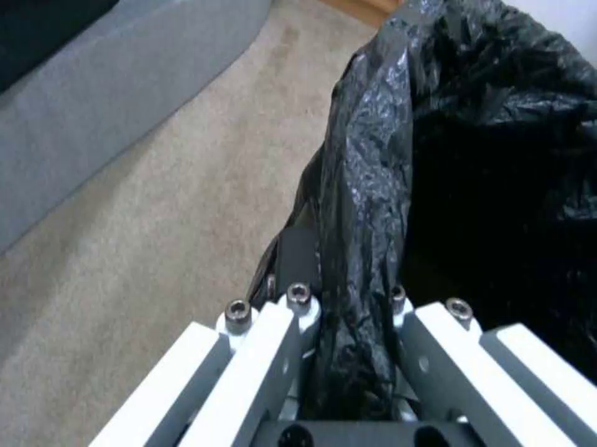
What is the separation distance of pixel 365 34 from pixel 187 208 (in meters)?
0.77

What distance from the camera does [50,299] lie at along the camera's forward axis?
1.419ft

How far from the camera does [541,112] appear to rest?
0.541ft

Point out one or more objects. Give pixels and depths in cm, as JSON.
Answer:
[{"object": "black liner", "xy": [460, 155], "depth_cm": 18.7}]

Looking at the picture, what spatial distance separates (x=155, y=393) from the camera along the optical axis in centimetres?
6.8

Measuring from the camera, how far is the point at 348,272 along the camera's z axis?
0.09m

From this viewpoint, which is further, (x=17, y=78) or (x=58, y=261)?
(x=58, y=261)

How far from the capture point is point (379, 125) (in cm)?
11.4

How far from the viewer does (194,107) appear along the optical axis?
2.207ft

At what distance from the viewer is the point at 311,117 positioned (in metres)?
0.75

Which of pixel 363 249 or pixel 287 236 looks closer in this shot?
pixel 363 249

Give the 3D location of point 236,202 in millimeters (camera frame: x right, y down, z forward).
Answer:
(-121, -33, 586)

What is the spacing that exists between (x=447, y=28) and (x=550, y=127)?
0.07m

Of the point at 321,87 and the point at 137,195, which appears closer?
the point at 137,195

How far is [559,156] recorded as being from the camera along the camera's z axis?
174 mm

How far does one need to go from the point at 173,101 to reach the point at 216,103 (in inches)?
3.81

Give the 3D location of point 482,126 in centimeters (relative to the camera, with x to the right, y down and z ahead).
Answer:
(10.4, -4.2, 17.3)

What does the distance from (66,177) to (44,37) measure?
0.17 m
